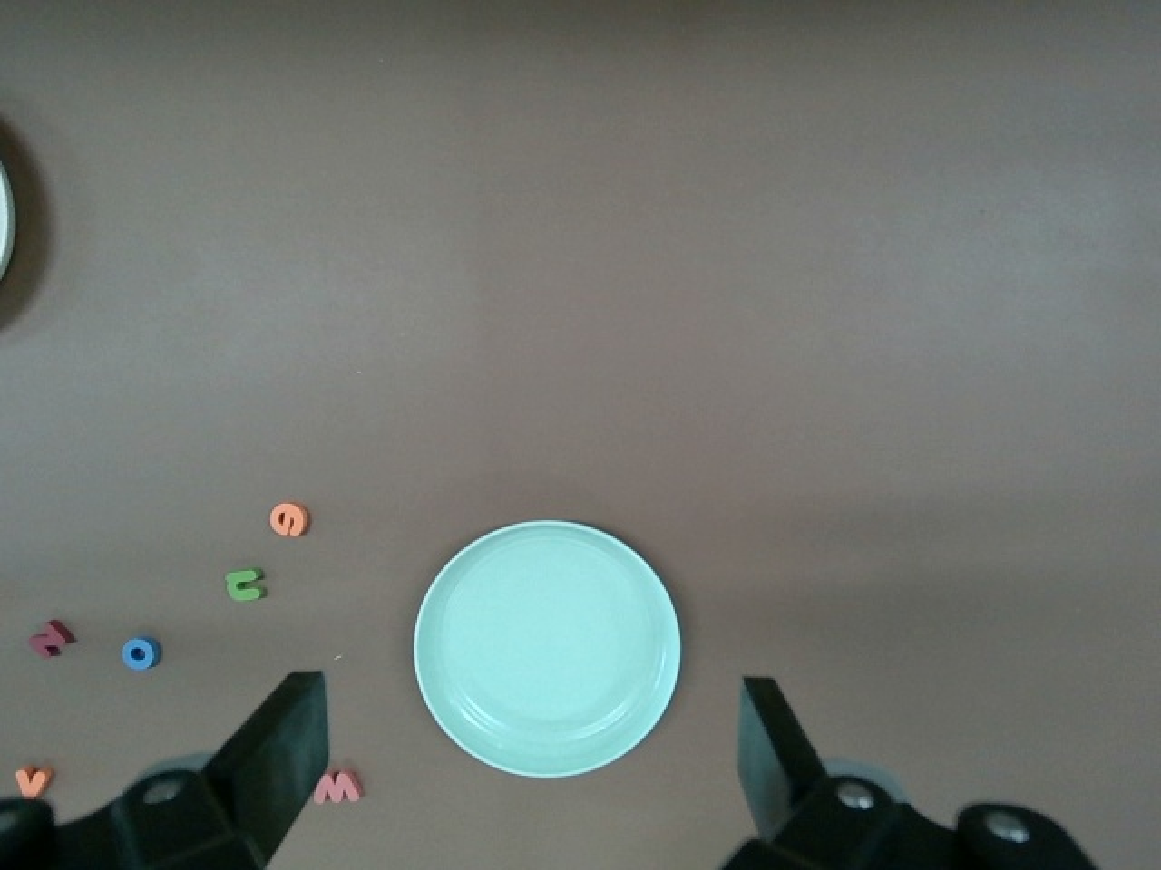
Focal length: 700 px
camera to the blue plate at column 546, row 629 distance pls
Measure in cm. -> 53.6 cm
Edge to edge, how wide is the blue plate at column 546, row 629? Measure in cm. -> 19.7 cm
